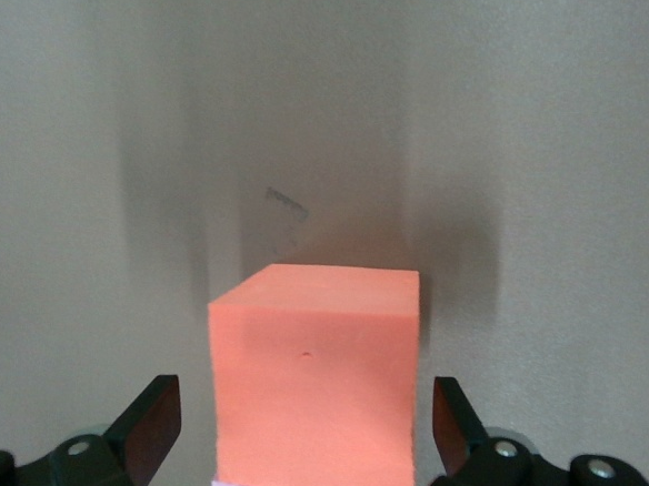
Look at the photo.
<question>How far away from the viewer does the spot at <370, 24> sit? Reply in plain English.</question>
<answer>Estimated at 16 centimetres.</answer>
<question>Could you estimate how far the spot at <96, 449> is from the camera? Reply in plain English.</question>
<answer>Around 11 centimetres.</answer>
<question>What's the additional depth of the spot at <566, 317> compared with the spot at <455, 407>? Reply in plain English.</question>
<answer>4 centimetres farther.</answer>
